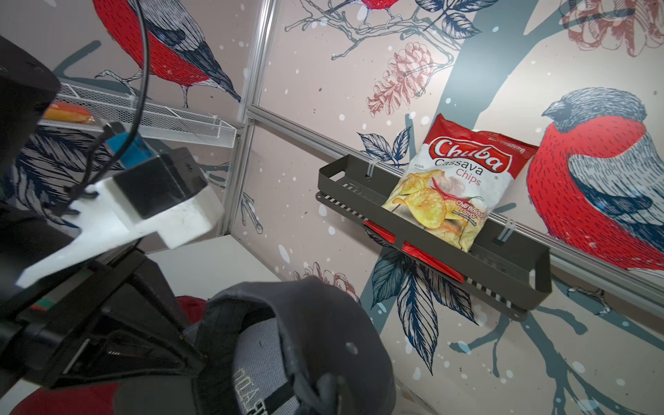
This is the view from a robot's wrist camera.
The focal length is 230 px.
further back: the spot at (171, 164) or the spot at (491, 236) ... The spot at (491, 236).
the spot at (363, 211) depth ... 428 millimetres.
farther one between the spot at (166, 26) and the spot at (102, 202) ... The spot at (166, 26).
the spot at (159, 64) camera distance ... 546 millimetres.
the spot at (179, 222) camera distance ... 128 millimetres.
d(the spot at (159, 64), the spot at (179, 222)) ... 617 millimetres.
